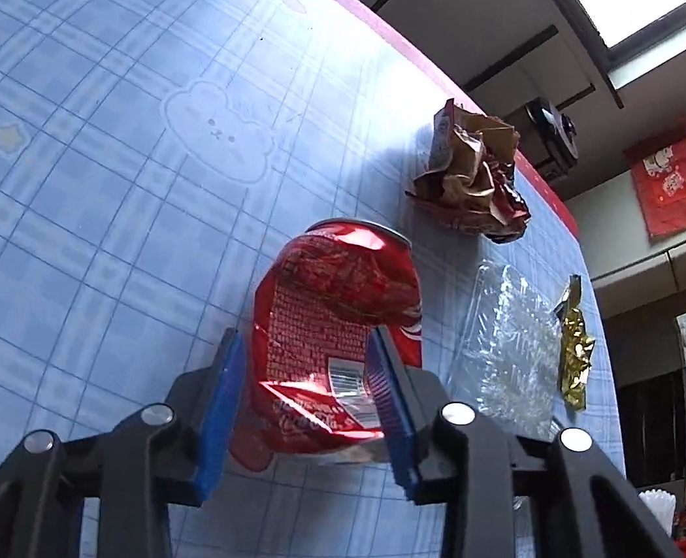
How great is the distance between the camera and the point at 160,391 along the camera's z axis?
0.457ft

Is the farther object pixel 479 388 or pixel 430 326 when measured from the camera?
pixel 430 326

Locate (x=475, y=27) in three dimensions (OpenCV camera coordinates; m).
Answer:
(0.450, -0.798, 1.067)

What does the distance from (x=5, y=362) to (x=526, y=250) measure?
0.444m

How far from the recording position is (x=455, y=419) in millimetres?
74

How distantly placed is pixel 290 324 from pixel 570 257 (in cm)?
51.2

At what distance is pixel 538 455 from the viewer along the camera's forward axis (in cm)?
7.1

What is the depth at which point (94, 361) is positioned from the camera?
0.125 metres

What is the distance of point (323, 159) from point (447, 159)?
83 mm

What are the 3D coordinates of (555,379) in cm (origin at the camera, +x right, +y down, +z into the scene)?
(17.3, 8.5, 28.7)

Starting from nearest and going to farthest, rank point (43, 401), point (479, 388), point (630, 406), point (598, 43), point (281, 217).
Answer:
point (43, 401)
point (281, 217)
point (479, 388)
point (598, 43)
point (630, 406)

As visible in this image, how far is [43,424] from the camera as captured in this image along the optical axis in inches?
4.15

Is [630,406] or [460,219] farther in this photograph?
[630,406]

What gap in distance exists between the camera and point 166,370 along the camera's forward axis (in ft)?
0.470

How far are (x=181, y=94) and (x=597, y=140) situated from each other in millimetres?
1851

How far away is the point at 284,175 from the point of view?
21.1cm

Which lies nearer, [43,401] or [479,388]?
[43,401]

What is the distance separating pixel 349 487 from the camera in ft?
0.595

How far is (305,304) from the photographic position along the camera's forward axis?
0.152 metres

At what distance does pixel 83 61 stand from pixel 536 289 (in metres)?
0.434

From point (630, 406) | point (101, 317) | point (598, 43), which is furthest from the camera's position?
point (630, 406)

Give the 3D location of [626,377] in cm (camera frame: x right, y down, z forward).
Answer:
(241.4, 88.5, 271.6)

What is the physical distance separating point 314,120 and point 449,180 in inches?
3.70
